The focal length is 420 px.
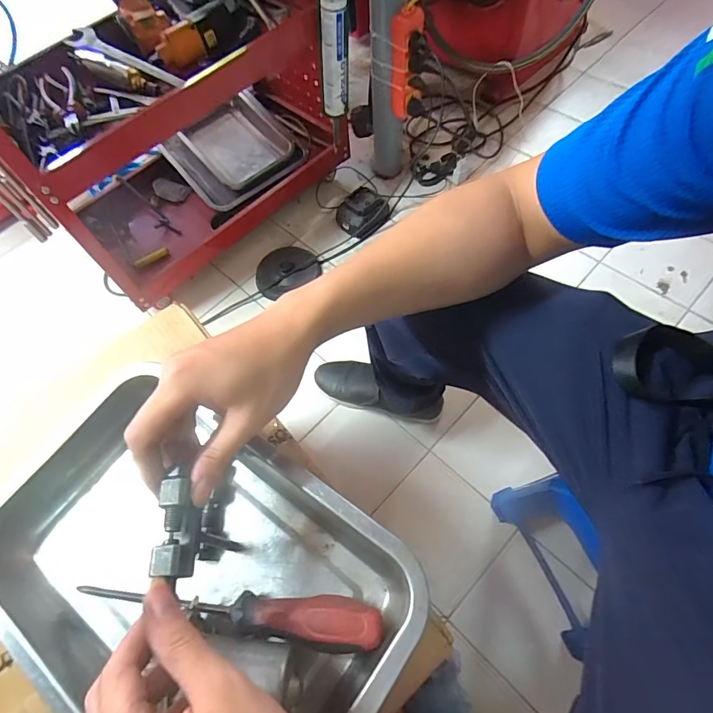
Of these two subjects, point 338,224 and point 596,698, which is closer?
point 596,698

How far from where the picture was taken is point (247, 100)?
1.089 metres

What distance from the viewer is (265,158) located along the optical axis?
1.049 meters

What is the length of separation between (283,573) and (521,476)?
0.571m

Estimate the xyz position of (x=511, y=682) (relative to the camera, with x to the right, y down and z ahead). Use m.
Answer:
(0.232, 0.491, 0.631)

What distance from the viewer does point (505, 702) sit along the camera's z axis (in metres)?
0.617

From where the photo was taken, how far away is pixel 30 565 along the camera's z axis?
32.3cm

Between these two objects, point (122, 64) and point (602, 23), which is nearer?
point (122, 64)

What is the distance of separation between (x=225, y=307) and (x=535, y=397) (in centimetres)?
74.5

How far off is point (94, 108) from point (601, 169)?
2.776ft

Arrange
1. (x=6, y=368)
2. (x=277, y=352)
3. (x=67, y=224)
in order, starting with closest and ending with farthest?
(x=277, y=352)
(x=67, y=224)
(x=6, y=368)

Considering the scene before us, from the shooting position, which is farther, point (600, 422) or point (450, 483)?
point (450, 483)

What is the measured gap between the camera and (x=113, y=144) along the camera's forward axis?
68.5 centimetres

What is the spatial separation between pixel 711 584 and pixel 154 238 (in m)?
1.107

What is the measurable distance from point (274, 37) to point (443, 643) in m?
0.911

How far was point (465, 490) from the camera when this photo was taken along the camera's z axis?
2.536ft

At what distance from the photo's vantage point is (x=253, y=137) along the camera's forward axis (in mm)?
1074

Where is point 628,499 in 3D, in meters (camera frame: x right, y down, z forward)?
(0.225, 0.120, 0.358)

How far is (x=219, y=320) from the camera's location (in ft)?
3.245

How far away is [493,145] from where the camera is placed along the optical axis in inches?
44.17

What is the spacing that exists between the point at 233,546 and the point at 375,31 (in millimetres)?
943

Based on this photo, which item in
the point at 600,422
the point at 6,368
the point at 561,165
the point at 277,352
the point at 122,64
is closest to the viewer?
the point at 277,352

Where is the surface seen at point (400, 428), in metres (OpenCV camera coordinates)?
(0.084, 0.142, 0.829)
